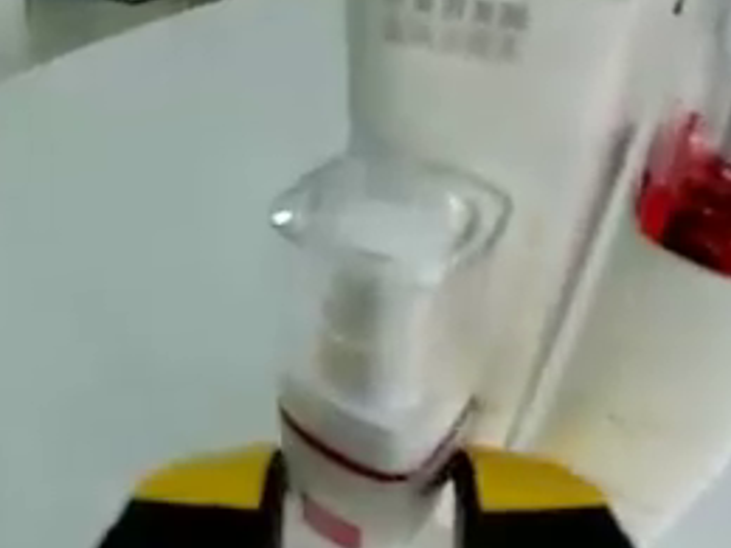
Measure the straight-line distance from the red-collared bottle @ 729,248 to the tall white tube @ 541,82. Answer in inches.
~1.4 inches.
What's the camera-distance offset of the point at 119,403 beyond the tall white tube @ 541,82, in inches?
~4.4 inches.
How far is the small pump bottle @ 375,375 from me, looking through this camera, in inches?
~3.4 inches.
